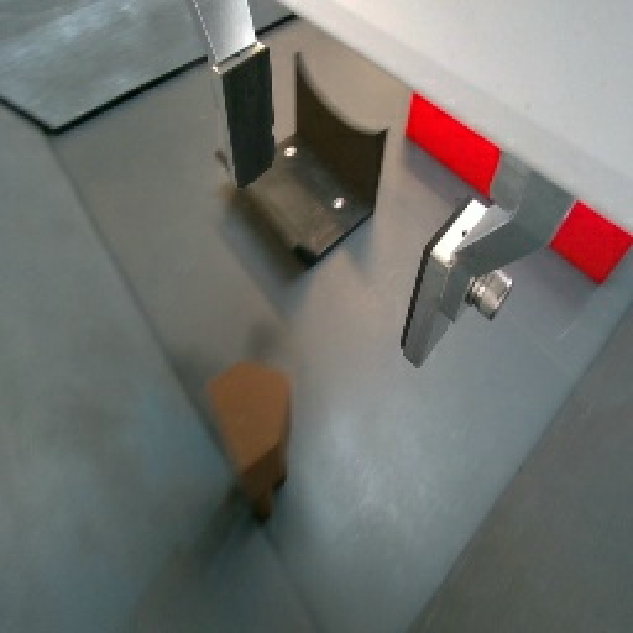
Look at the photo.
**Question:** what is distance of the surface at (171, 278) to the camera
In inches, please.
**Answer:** Roughly 13.7 inches.

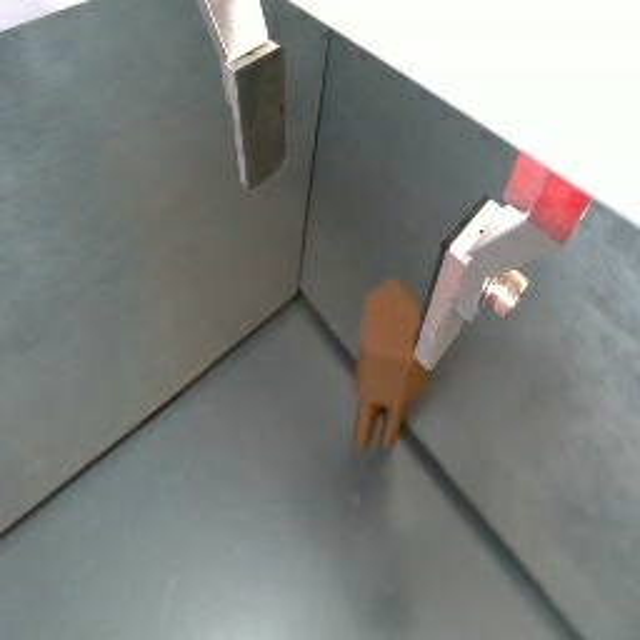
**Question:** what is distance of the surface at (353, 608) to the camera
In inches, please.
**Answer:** Roughly 9.4 inches.

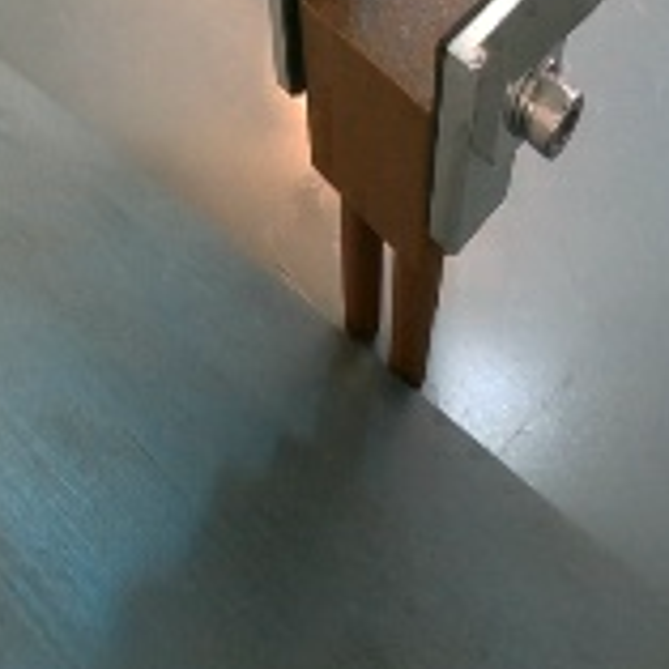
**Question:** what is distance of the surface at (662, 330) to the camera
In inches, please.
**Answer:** Roughly 8.4 inches.

